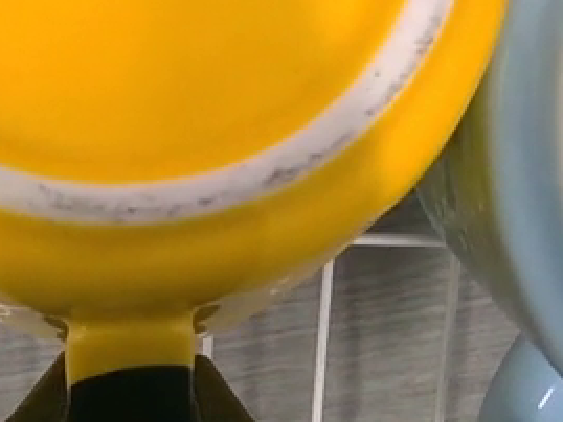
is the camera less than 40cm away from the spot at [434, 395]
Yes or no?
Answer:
yes
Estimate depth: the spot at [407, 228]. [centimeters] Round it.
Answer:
The depth is 23cm.
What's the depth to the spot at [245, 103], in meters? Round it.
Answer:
Roughly 0.09m from the viewpoint.
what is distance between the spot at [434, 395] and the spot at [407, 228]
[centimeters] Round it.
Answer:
They're about 5cm apart.
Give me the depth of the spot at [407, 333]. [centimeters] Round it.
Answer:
Depth: 23cm.
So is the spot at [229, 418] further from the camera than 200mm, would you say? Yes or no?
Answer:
no
